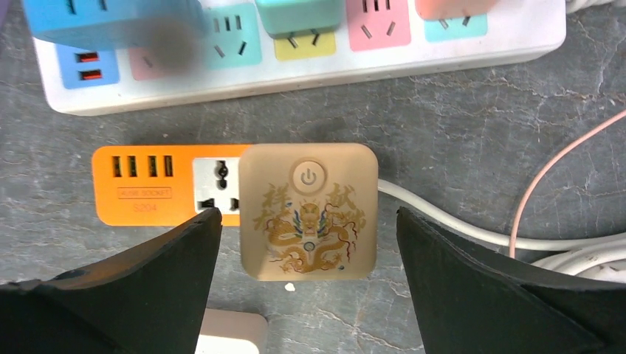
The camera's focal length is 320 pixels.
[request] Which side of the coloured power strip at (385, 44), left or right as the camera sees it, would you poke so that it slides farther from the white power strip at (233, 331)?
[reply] Left
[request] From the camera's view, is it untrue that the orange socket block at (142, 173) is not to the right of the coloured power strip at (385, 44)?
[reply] No
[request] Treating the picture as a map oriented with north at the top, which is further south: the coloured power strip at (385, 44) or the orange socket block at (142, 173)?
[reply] The orange socket block
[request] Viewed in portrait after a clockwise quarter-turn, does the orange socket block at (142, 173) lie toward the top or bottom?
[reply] Top
